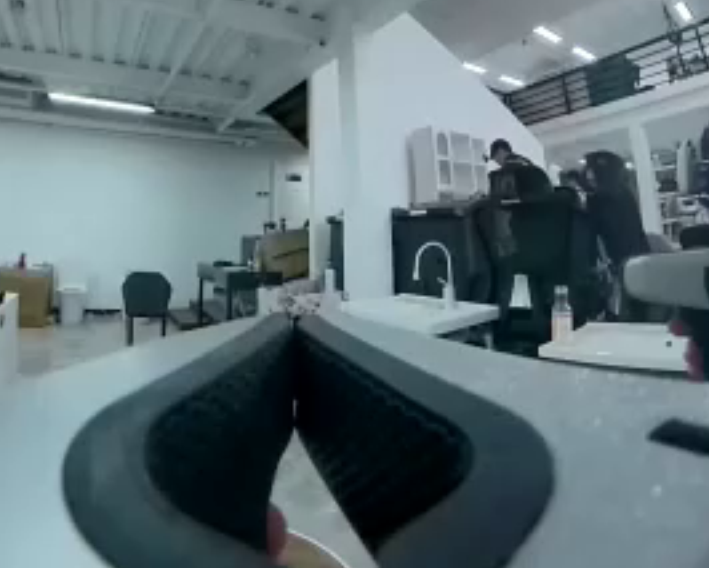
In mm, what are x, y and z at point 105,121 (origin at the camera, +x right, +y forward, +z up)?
(-2870, 3788, 1697)

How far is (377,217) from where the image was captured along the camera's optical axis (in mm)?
2547

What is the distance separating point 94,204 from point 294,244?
2.58 meters

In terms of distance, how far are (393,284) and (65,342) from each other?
10.038ft

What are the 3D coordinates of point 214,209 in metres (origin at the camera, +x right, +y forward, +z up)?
(-1.790, 4.951, 0.891)

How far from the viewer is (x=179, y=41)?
276.9 centimetres

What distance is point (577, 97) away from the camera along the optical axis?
611.1 centimetres

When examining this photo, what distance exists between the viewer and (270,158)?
516.7cm

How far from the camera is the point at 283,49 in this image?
304.9cm

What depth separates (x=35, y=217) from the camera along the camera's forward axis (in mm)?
3739

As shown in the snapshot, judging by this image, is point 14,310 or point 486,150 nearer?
point 14,310

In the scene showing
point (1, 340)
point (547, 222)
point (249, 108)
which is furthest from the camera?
point (249, 108)

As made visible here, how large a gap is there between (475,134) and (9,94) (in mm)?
5393

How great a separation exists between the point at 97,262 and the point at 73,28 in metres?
2.78

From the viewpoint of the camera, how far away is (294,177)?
4999 mm

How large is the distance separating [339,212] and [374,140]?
93.8 centimetres

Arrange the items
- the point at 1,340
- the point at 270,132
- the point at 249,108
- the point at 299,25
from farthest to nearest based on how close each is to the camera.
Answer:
the point at 270,132 > the point at 249,108 > the point at 299,25 > the point at 1,340

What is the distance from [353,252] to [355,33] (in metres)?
1.46

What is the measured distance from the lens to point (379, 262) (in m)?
2.58

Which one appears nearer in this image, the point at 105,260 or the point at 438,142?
the point at 438,142

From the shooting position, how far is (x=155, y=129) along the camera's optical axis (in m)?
4.15

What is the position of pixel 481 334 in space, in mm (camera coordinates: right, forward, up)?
(592, 2001, -253)

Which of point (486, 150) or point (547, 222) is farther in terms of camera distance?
point (486, 150)
